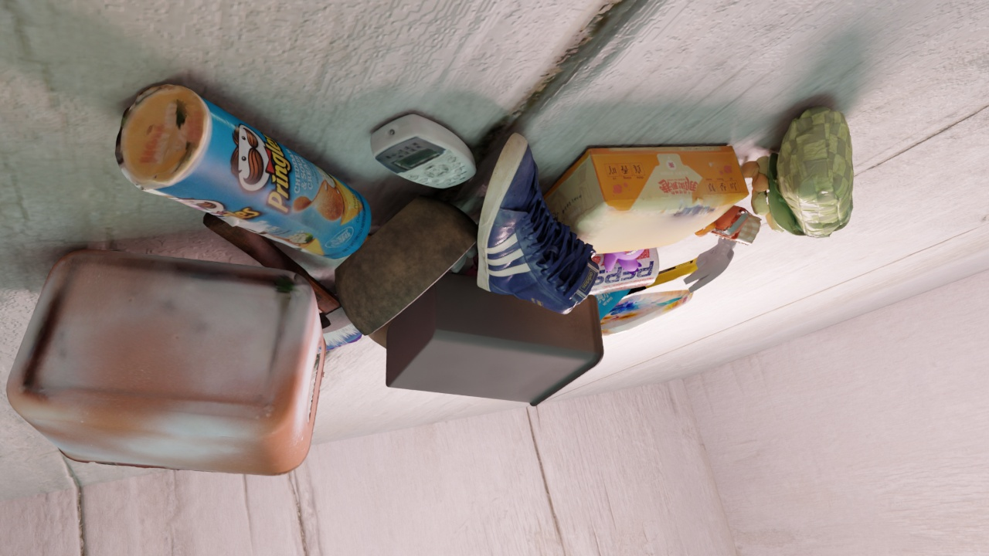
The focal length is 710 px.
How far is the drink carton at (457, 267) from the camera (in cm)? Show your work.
Opposite edges: (367, 240), (477, 253)
Real span across the view ≈ 13.3 cm
Apparent span = √((477 − 367)² + (253 − 240)²) = 111 px
Depth = focal length × real span / apparent span = 710 × 13.3 / 111 = 85.1 cm
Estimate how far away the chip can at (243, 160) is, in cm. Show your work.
Opposite edges: (120, 123), (370, 222)
Real span across the view ≈ 21.6 cm
Apparent span = √((370 − 120)² + (222 − 123)²) = 269 px
Depth = focal length × real span / apparent span = 710 × 21.6 / 269 = 57.0 cm
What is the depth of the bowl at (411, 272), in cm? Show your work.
Opposite edges: (345, 314), (463, 212)
Real span across the view ≈ 15.9 cm
Apparent span = √((463 − 345)² + (314 − 212)²) = 156 px
Depth = focal length × real span / apparent span = 710 × 15.9 / 156 = 72.4 cm
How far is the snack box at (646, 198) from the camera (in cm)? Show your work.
Opposite edges: (544, 199), (749, 194)
Real span across the view ≈ 23.3 cm
Apparent span = √((749 − 544)² + (199 − 194)²) = 205 px
Depth = focal length × real span / apparent span = 710 × 23.3 / 205 = 80.7 cm
